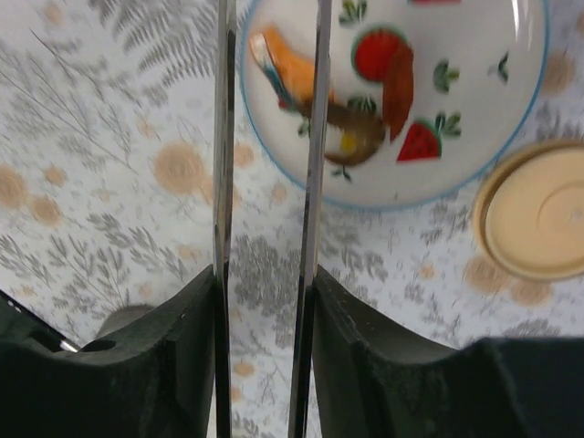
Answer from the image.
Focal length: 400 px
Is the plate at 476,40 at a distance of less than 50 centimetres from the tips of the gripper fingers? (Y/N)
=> Y
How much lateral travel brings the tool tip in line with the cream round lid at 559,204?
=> Right 22.5 centimetres
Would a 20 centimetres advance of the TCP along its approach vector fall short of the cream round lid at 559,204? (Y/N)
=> N
